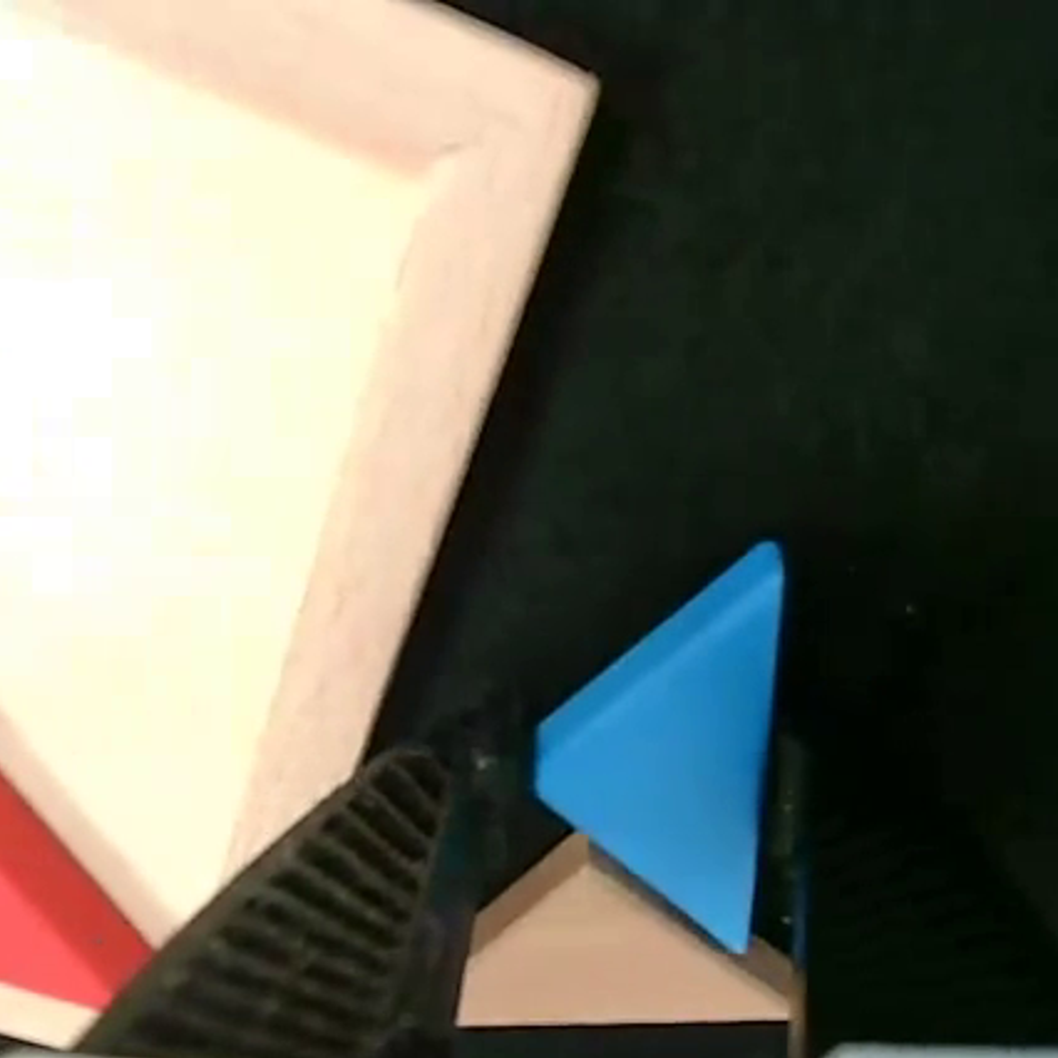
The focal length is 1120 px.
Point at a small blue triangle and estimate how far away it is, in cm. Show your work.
Location: (681, 748)
Opposite edges: (538, 728), (768, 749)
Apparent size = sqrt((768 - 538)**2 + (749 - 728)**2) = 231 px
Physical size ~ 2.4 cm
Distance from the camera = focal length * physical size / apparent size = 1120 * 2.4 / 231 = 11.6 cm
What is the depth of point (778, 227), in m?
0.094
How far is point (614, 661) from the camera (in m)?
0.115
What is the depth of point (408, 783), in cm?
11.1
